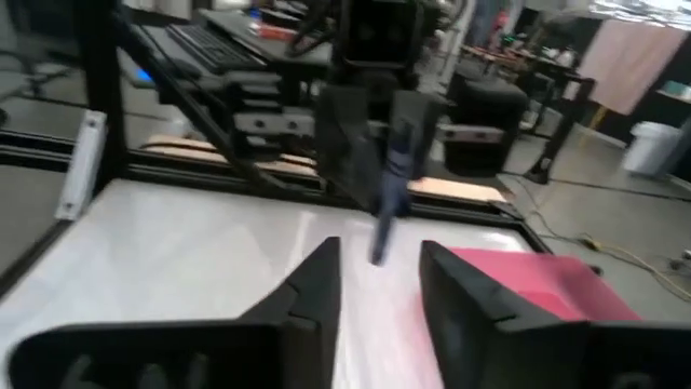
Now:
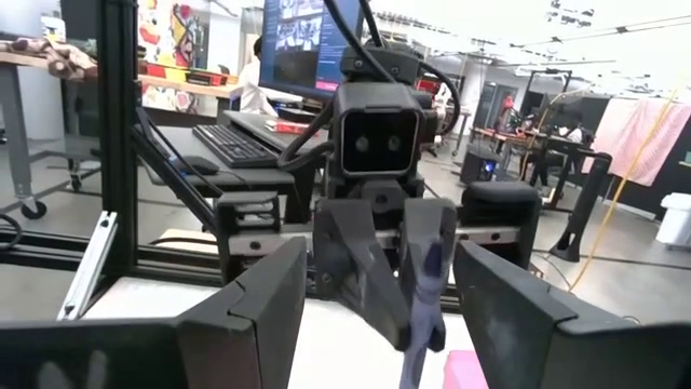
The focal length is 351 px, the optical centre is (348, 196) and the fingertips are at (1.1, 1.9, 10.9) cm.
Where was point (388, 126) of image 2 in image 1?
[391, 16]
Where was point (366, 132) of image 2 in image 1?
[371, 20]
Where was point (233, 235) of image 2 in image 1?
[239, 112]
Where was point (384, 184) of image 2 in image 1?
[382, 74]
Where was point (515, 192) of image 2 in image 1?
[505, 93]
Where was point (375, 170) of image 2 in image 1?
[374, 60]
